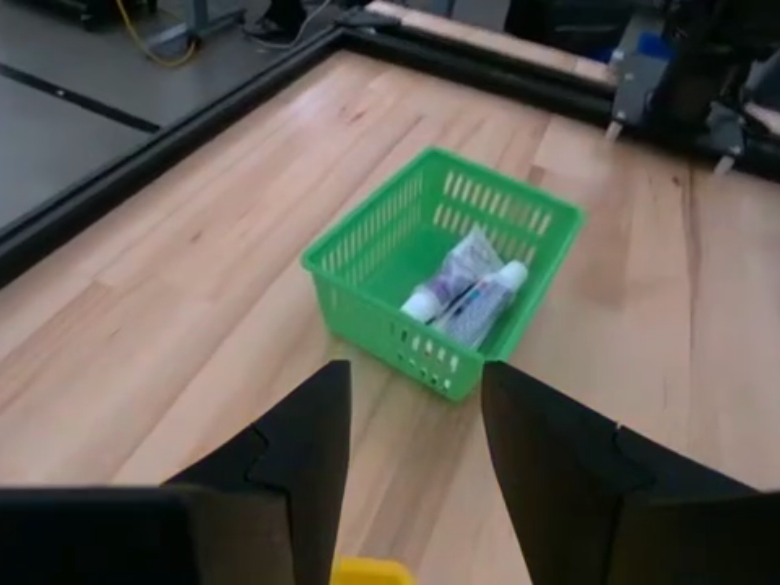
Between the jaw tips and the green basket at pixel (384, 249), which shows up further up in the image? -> the green basket at pixel (384, 249)
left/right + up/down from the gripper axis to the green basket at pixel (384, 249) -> 0.3 centimeters left, then 3.1 centimeters down
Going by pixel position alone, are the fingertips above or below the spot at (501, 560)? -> above
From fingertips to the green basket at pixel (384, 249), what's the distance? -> 23.3 centimeters
